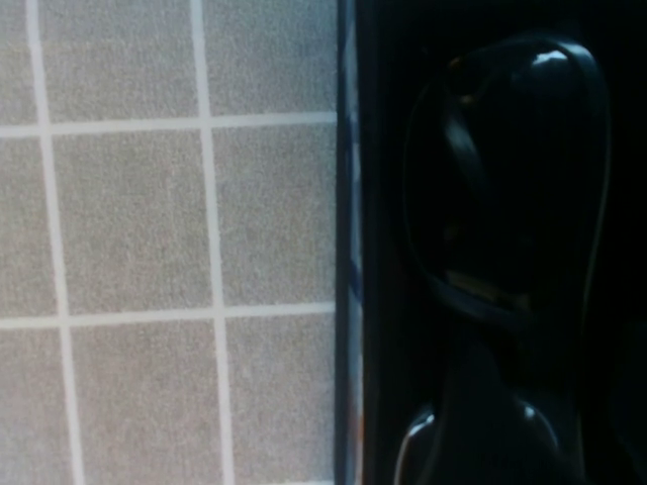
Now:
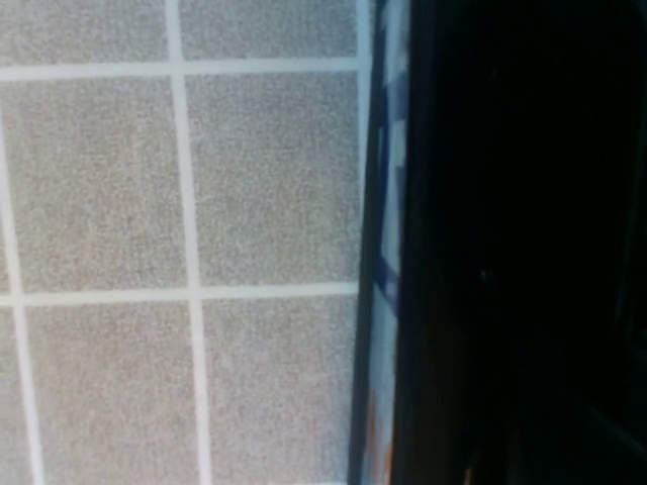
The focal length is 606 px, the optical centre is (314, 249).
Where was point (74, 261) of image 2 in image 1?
[114, 286]
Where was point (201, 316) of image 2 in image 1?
[225, 333]
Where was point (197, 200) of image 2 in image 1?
[221, 232]
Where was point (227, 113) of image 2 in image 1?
[248, 159]
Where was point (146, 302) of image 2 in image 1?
[176, 321]
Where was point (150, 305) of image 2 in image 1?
[180, 324]
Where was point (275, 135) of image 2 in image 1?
[288, 177]
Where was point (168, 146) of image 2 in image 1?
[197, 186]
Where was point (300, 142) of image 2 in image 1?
[309, 182]
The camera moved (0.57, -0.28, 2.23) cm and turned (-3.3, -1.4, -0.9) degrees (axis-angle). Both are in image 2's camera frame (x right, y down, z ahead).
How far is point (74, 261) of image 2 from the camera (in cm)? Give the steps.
In image 1: (114, 286)
Lens distortion: small
Corrected for the turn = (114, 286) rotated by (3.3, 1.4, 0.9) degrees = (130, 248)
Parallax in x = 130 - 74 = 56 px
Pixels from centre = 130 - 314 = -184 px
Depth = (focal length * move right - pixels from centre * move ahead) / parallax = (606 * 0.57 - (-184) * 2.23) / 56 = (345.42 - (-410.32)) / 56 = 755.74 / 56 = 13.5 cm
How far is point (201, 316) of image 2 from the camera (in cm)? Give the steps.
In image 1: (225, 333)
Lens distortion: small
Corrected for the turn = (225, 333) rotated by (3.3, 1.4, 0.9) degrees = (240, 296)
Parallax in x = 240 - 201 = 39 px
Pixels from centre = 240 - 314 = -74 px
Depth = (focal length * move right - pixels from centre * move ahead) / parallax = (606 * 0.57 - (-74) * 2.23) / 39 = (345.42 - (-165.02)) / 39 = 510.44 / 39 = 13.1 cm
